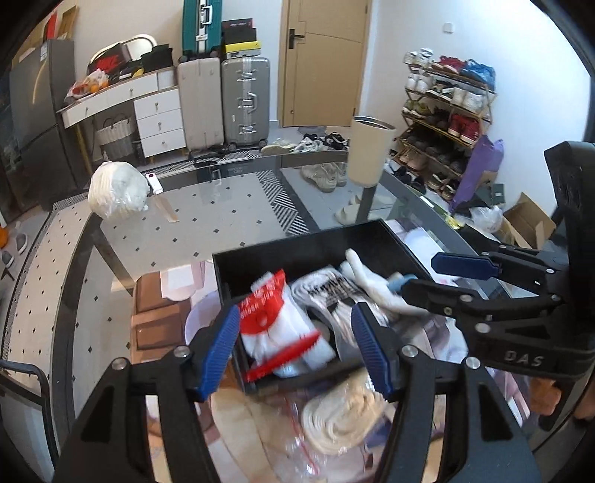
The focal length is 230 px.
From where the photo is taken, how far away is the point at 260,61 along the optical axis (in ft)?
3.791

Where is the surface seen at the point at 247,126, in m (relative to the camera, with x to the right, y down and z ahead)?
(-0.357, -0.885, 1.479)

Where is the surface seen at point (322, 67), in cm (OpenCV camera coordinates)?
(25.4, -174.2, 170.1)

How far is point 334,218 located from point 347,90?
1.800 metres

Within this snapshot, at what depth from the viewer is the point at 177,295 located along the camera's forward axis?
23.3 centimetres

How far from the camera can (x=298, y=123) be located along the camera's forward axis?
209.7 cm

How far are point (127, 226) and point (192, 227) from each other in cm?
40.4

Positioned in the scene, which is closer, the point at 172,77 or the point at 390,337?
the point at 390,337

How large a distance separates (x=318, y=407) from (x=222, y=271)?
14.3 centimetres

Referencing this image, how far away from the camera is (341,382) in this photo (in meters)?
0.166

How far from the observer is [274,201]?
112.4 centimetres

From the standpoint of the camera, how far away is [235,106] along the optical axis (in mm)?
1351

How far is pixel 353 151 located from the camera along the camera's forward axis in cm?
38.8

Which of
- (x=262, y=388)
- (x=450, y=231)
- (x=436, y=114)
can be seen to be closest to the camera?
(x=262, y=388)

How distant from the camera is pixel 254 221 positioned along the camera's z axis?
1.008m

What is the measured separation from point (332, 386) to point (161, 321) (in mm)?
187

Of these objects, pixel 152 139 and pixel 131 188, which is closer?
pixel 131 188

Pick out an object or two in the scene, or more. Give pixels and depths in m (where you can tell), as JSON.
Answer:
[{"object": "glass bench", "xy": [230, 218]}, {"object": "black box", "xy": [298, 245], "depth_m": 0.213}, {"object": "red-and-white bag", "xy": [279, 326], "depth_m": 0.149}]
